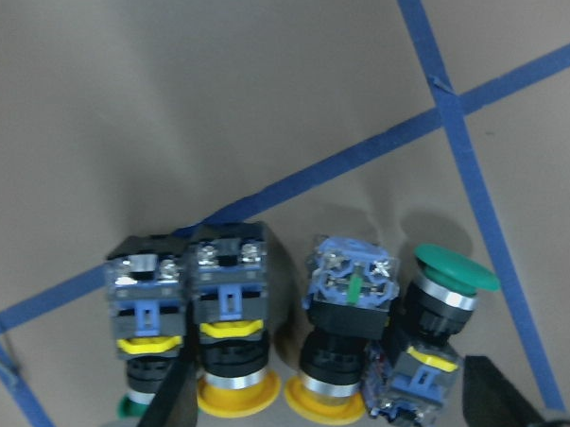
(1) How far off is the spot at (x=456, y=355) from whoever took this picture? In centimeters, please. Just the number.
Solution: 18.6
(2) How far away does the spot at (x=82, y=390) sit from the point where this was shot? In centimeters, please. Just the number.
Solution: 21.7
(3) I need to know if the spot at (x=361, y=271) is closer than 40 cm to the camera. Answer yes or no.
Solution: Yes
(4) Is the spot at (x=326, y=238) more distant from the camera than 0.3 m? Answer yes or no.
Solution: No
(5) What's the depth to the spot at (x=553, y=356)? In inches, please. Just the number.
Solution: 9.0
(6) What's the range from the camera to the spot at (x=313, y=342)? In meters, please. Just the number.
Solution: 0.193
